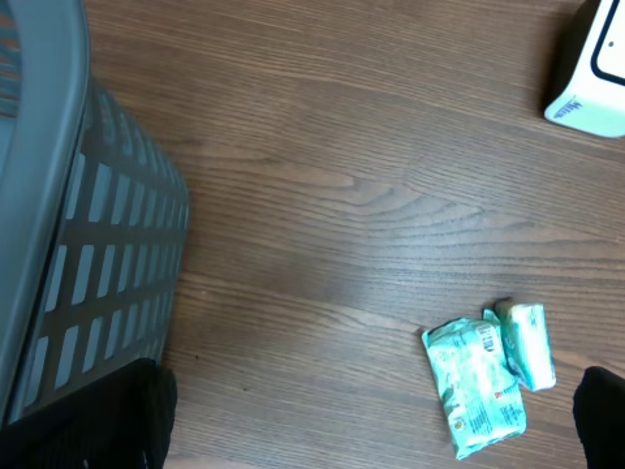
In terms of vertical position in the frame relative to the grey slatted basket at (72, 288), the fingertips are further down.
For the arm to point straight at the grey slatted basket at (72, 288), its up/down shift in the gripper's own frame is 25 mm down.
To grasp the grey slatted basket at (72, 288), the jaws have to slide left.
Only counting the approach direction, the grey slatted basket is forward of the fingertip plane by 77 mm.
